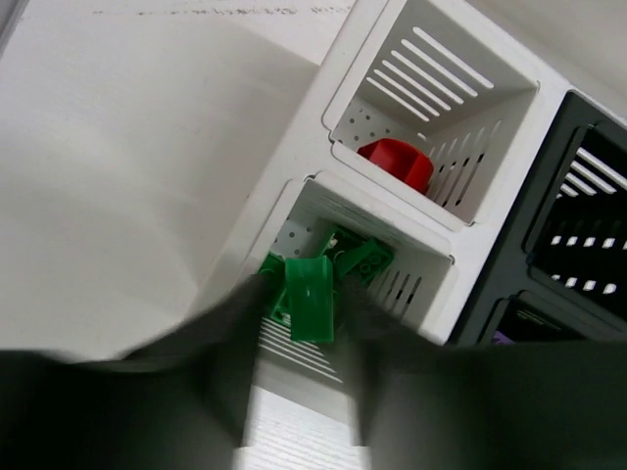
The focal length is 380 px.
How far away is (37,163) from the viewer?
24.5 cm

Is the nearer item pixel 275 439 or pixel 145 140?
pixel 145 140

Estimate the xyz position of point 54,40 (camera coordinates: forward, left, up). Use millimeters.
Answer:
(244, 169, 129)

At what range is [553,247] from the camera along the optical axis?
0.894 ft

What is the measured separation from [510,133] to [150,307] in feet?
0.80

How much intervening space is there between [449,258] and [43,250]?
0.25 meters

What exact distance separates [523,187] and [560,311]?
2.49 inches

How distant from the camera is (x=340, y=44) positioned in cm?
15.6

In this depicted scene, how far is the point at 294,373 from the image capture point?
0.514ft

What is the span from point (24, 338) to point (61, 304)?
0.03 meters

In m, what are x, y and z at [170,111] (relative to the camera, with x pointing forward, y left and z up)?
(0.261, 0.100, 0.089)

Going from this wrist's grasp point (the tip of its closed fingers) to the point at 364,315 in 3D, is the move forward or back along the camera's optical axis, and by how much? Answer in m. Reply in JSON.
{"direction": "back", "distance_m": 0.051}

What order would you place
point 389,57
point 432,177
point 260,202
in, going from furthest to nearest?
point 432,177 → point 389,57 → point 260,202

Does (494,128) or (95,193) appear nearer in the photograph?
(494,128)

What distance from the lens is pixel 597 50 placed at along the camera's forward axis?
0.32 metres

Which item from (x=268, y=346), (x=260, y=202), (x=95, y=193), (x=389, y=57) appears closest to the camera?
(x=260, y=202)

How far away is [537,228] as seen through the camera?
0.589 feet

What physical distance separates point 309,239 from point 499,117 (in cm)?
13.4

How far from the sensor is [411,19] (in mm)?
176

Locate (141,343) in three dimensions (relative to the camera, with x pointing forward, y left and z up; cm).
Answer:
(26.4, 12.1, -7.1)

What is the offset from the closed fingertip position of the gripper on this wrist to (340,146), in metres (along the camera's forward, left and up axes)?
(0.007, -0.016, 0.055)

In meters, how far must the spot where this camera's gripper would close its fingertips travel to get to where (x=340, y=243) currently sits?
0.10

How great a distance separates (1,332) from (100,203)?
10.3cm

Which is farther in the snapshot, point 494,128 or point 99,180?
point 99,180

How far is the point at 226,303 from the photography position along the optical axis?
0.366 ft

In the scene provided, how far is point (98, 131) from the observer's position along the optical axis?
0.25m

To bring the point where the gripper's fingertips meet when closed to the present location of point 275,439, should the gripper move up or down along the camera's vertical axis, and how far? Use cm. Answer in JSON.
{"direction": "down", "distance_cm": 13.4}
